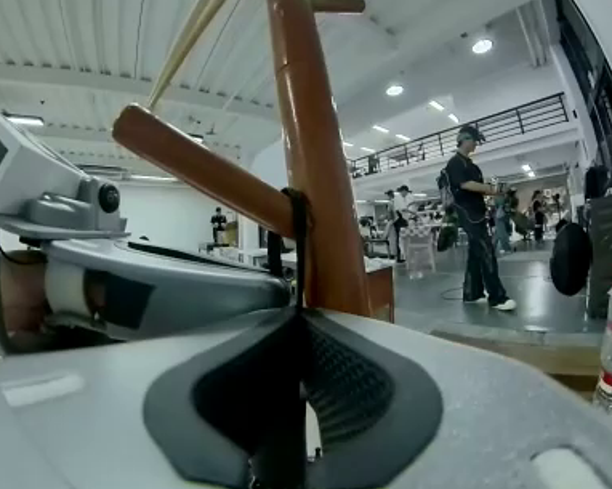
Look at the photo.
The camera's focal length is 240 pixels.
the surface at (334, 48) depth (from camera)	1857 mm.
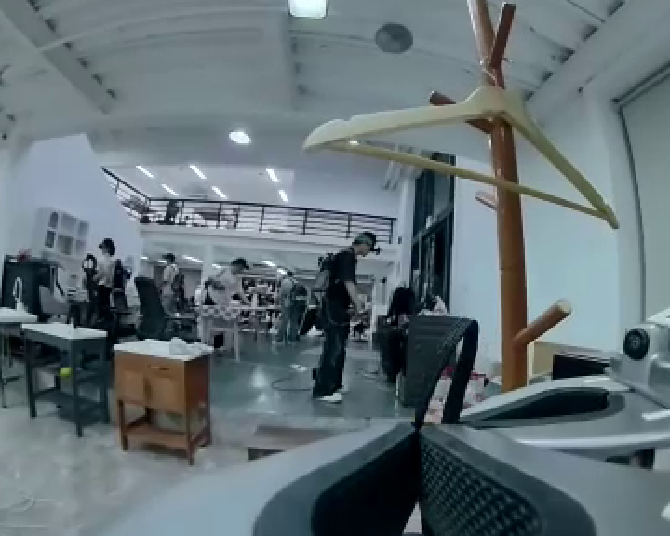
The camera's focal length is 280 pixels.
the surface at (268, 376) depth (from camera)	3184 mm.
